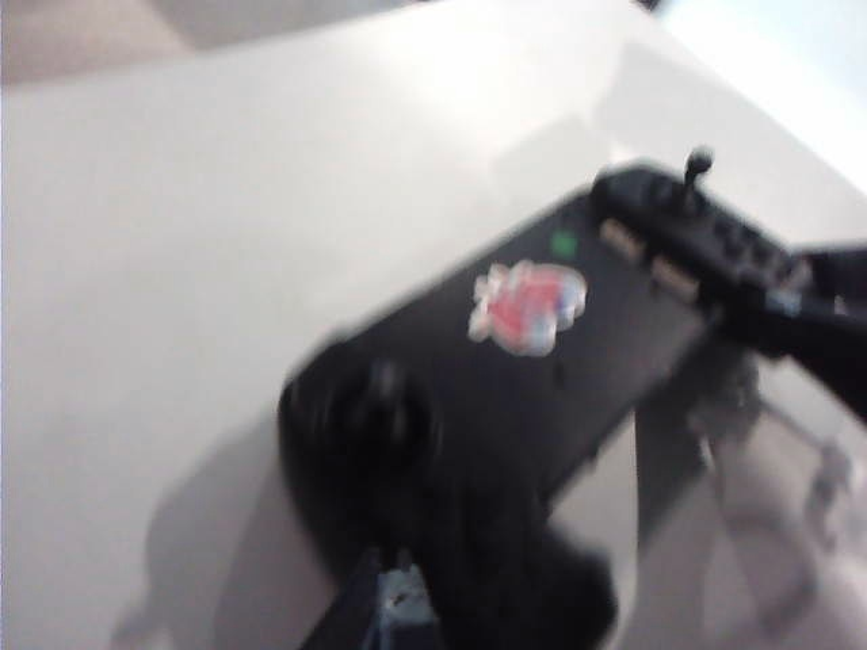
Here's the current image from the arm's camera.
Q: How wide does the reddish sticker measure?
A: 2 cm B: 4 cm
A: B
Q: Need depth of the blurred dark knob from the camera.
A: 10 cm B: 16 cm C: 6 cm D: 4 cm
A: B
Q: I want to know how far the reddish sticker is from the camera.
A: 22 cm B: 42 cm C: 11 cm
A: A
